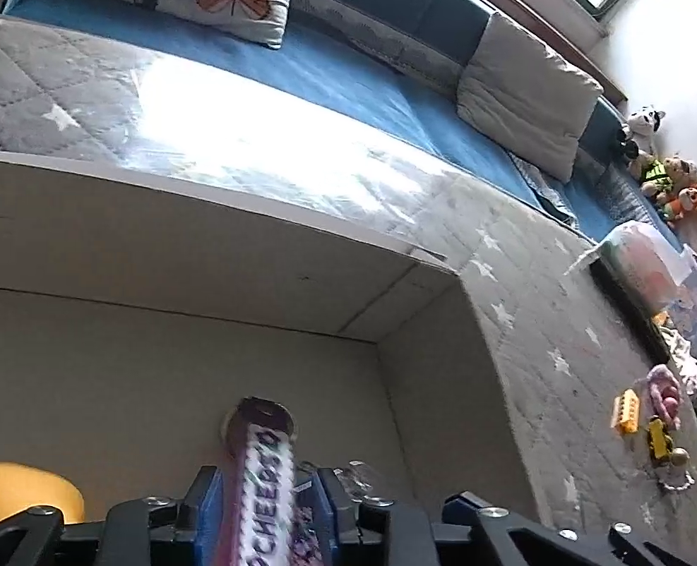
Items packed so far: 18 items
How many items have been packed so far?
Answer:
So far, 18 items have been packed.
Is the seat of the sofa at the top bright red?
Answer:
No, the sofa seat is blue.
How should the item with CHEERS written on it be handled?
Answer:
Grip gently and lift it slowly.
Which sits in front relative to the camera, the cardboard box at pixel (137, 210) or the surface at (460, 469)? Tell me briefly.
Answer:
Closer: the cardboard box at pixel (137, 210)
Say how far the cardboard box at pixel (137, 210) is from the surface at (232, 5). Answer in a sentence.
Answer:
I'd say 50.1 inches.
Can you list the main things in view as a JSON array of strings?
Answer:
["blue sofa", "cushions", "stuffed toys", "quilted mat with stars", "open box", "item labelled CHEERS", "small toys", "plastic bag", "gripper"]
